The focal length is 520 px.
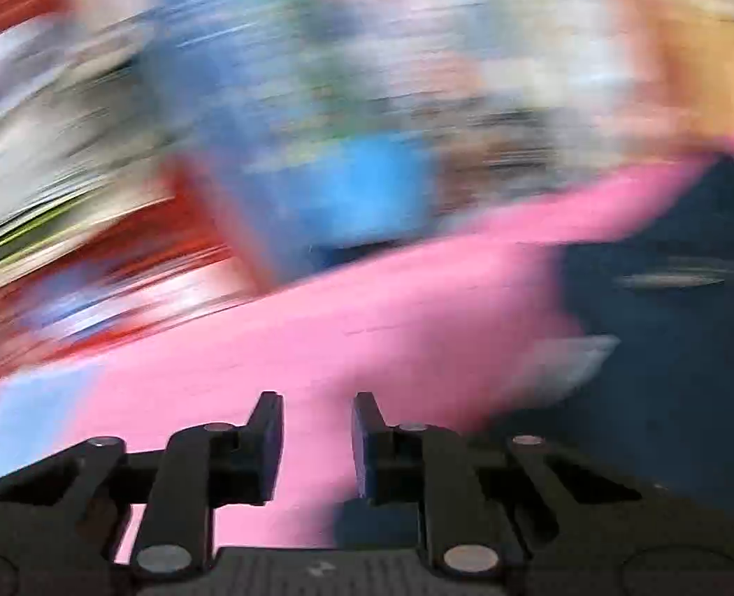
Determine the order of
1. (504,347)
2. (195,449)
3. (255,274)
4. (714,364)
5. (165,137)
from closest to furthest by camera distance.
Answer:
(195,449) < (714,364) < (504,347) < (165,137) < (255,274)

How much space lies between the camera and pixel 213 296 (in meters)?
0.41

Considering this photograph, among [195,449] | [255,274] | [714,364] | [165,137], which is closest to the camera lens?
[195,449]

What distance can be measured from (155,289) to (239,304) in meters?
0.07

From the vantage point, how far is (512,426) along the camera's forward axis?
0.23 m

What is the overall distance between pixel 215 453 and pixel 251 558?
3.6 centimetres

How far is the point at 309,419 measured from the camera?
29.0 cm

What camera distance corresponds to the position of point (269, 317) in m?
0.38

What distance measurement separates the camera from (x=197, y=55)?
1.045ft

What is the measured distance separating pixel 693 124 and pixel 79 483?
43.2cm

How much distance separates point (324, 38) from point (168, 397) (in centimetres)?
27.8

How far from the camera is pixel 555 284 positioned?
0.970 ft

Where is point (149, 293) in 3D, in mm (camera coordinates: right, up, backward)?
(-181, 3, -413)

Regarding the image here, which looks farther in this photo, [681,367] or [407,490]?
[681,367]

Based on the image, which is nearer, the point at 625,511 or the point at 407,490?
the point at 625,511

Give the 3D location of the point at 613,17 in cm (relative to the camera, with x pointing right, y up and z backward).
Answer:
(19.4, 21.1, -32.9)

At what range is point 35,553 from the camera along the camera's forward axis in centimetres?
5.2

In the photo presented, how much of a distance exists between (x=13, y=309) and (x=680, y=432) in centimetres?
53.4

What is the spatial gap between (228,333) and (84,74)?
0.22 meters

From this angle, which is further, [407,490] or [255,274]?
[255,274]

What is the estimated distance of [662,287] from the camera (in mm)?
254

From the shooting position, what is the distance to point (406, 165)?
0.35 meters

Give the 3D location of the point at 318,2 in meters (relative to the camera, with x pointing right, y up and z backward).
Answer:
(-0.030, 0.206, -0.324)
